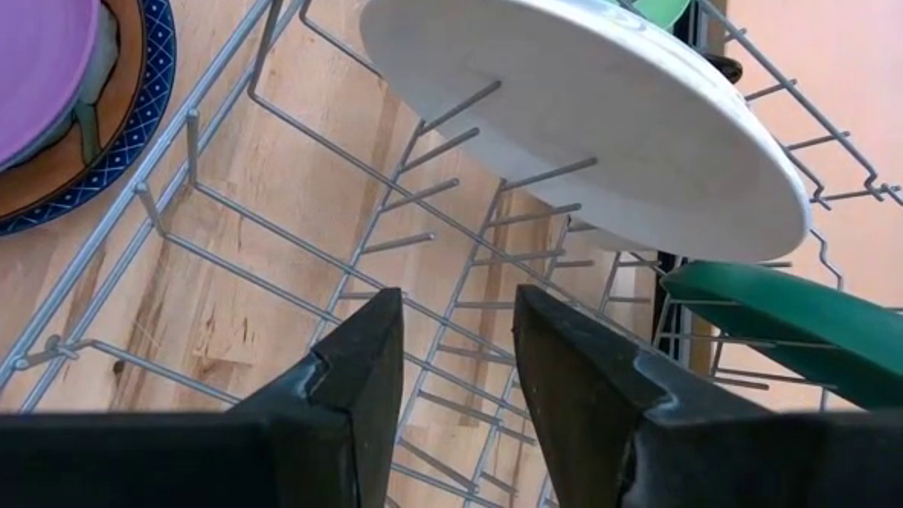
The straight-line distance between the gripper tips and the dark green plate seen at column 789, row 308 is 0.257 m.
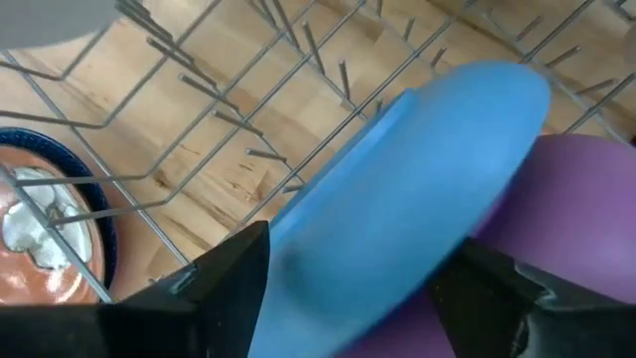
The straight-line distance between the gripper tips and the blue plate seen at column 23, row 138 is 0.377 m.
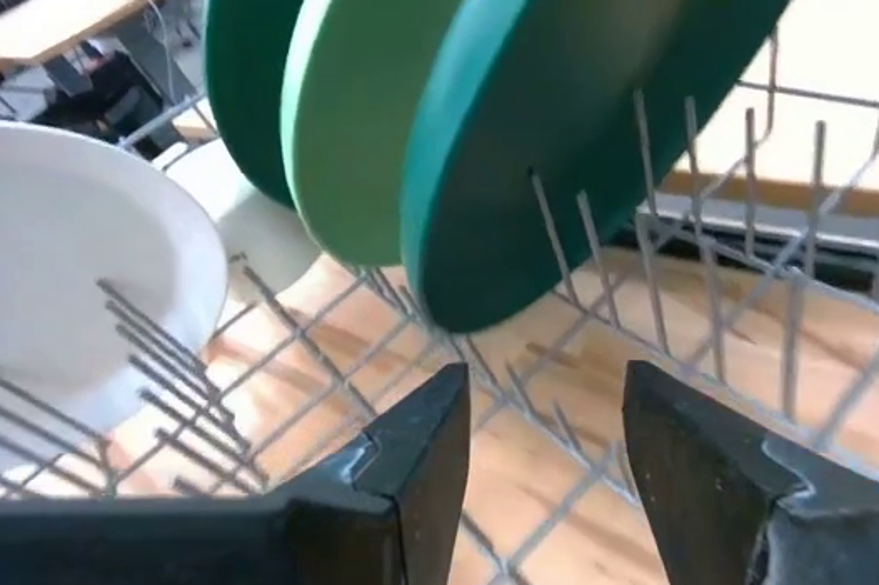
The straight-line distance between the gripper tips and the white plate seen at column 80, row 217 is 0.306 m.
